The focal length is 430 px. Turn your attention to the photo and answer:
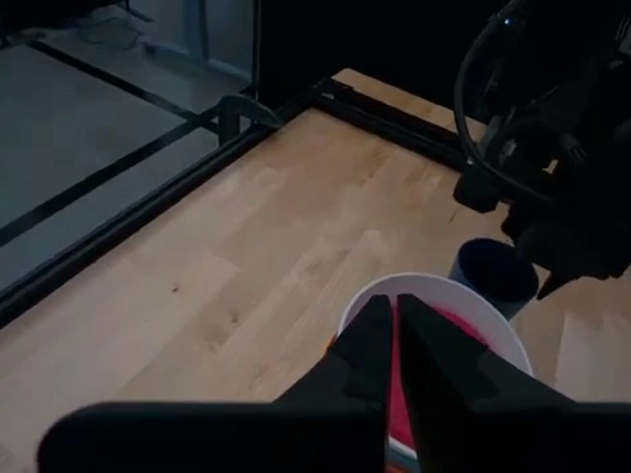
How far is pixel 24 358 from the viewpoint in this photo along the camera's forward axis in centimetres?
38.6

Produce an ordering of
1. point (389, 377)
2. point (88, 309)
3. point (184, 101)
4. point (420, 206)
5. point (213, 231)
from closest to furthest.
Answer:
point (389, 377), point (88, 309), point (213, 231), point (420, 206), point (184, 101)

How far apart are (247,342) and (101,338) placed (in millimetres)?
131

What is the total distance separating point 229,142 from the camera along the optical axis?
61.0cm

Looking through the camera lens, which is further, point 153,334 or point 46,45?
point 46,45

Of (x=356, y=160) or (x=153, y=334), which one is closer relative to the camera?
(x=153, y=334)

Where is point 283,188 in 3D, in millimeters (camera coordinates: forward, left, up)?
(581, 42, 65)

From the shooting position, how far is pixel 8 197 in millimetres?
1648

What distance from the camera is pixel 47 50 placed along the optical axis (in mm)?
2427

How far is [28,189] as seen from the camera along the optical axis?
1.686m

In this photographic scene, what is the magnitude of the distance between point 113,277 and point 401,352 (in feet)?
1.394

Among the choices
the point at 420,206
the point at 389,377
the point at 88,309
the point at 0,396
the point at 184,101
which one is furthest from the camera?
the point at 184,101

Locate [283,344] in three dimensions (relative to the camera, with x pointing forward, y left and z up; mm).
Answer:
(421, 31, -106)

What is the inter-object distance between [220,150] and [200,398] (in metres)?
0.339

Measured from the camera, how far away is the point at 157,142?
1.980m

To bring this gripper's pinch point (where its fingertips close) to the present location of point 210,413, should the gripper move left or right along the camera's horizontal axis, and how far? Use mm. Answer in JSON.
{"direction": "left", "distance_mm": 28}

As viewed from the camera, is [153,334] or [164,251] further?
[164,251]

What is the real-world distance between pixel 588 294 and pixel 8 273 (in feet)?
5.222

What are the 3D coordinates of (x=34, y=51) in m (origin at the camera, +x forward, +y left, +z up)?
(2.399, 1.491, 0.987)

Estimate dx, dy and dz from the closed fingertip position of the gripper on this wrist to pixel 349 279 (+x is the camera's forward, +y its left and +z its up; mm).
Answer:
(378, -20, -29)

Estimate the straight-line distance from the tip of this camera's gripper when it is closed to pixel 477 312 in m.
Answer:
0.269

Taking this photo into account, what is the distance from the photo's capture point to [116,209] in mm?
1663

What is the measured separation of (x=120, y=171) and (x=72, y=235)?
37.8cm

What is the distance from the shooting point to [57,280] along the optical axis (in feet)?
1.420

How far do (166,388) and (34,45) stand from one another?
2.764 metres

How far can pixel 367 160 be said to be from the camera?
65.3cm

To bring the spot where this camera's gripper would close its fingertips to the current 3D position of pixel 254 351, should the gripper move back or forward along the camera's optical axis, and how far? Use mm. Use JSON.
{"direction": "forward", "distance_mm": 305}
